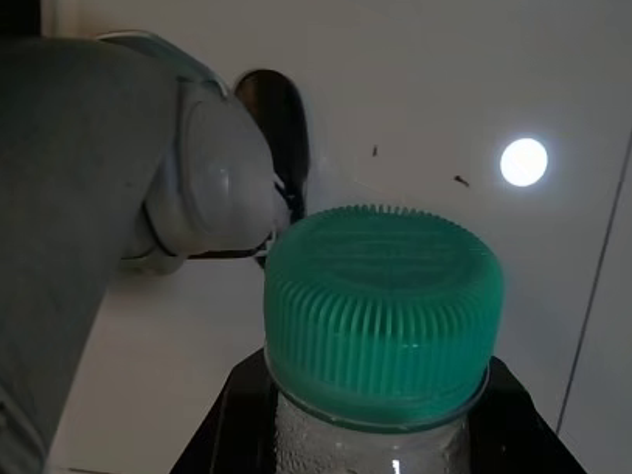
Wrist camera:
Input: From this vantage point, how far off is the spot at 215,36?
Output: 61 centimeters
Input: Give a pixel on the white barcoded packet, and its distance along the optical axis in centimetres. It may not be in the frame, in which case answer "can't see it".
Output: can't see it
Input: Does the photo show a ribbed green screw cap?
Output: yes
